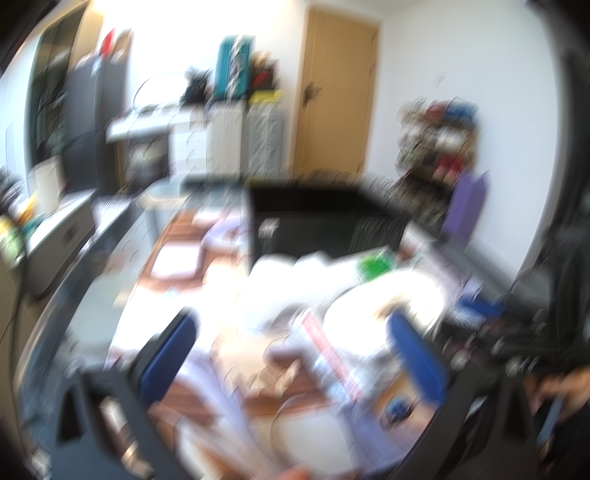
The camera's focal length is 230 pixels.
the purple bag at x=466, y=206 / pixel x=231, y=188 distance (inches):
54.5
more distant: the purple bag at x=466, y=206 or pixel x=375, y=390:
purple bag at x=466, y=206
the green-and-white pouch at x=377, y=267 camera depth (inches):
8.5
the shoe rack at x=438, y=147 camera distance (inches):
49.3
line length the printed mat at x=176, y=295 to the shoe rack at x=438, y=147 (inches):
67.8
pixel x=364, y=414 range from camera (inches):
4.5
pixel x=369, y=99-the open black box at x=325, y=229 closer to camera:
open black box at x=325, y=229
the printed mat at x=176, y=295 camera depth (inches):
7.8
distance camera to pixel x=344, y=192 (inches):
13.0
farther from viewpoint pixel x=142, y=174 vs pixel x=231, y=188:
pixel x=142, y=174
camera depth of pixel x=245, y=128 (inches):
67.5
